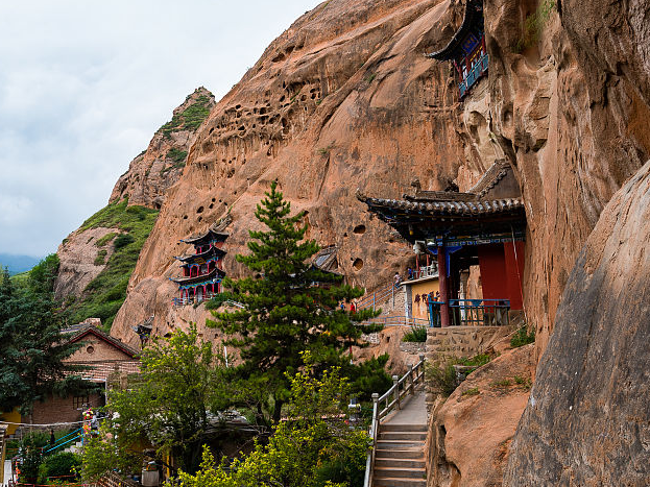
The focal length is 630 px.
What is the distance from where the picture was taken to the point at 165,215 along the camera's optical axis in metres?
53.3

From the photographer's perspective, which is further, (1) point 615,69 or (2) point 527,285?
(2) point 527,285

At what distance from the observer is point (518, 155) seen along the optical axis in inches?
554

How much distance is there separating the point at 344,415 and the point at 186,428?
14.2 feet

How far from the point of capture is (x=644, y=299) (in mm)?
4788

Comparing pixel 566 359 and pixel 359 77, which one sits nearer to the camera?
pixel 566 359

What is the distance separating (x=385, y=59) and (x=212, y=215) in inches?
688

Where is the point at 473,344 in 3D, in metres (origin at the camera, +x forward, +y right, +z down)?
(16.66, 3.58, 2.51)

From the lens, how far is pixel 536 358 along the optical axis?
461 inches

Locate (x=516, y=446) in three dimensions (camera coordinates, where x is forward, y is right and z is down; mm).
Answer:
(6461, 1773, 1930)

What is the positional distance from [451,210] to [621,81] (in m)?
10.3

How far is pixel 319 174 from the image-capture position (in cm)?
4000

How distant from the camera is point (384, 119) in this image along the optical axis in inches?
1498

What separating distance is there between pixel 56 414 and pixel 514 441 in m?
27.3

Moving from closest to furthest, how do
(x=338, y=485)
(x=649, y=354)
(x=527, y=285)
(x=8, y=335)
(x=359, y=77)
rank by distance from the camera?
(x=649, y=354) → (x=338, y=485) → (x=527, y=285) → (x=8, y=335) → (x=359, y=77)

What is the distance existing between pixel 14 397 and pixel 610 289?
27.2 meters

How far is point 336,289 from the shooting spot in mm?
16706

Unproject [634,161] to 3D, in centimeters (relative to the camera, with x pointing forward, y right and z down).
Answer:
(698, 307, -85)

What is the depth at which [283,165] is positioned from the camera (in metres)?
43.5

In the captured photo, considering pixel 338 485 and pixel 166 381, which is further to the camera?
pixel 166 381

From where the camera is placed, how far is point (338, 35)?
47.8 m

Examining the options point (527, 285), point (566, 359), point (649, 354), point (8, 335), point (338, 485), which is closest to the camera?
point (649, 354)

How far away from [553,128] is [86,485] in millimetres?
19483
